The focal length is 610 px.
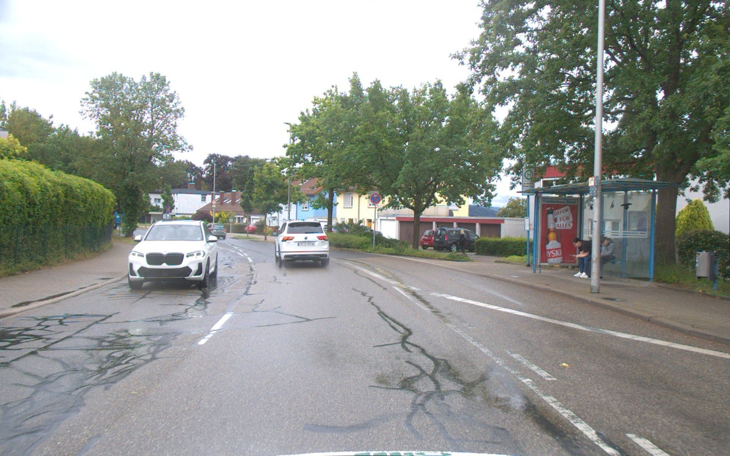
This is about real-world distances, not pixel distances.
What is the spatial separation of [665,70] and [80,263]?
20290 mm

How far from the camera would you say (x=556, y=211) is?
18724 millimetres

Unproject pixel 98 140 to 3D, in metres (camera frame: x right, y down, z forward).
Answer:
(-20.73, -6.09, 46.67)

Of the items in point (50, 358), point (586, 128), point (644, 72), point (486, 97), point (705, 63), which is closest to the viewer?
point (50, 358)

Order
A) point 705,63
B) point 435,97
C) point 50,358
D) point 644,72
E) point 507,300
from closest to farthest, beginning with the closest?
point 50,358, point 507,300, point 705,63, point 644,72, point 435,97

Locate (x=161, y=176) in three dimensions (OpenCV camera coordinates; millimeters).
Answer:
(-16141, -3511, 47157)

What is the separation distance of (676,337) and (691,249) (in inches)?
339

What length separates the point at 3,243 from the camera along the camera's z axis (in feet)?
54.1

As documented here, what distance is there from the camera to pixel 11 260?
1745 cm

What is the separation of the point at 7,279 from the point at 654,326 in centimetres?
1528

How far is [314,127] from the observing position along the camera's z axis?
40.8 meters

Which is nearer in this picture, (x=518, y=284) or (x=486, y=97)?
(x=518, y=284)

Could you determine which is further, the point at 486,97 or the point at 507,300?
the point at 486,97

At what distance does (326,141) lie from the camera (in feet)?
130

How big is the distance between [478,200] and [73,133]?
3957 cm

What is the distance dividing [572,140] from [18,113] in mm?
47871

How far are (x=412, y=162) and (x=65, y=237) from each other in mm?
16000

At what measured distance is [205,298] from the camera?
15.5 m

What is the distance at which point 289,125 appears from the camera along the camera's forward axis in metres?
44.3

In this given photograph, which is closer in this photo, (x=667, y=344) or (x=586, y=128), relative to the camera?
(x=667, y=344)

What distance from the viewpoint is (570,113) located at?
18.4 m

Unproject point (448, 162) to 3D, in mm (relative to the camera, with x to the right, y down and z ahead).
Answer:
(3931, -2997, 31282)

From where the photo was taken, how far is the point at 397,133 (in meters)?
31.0
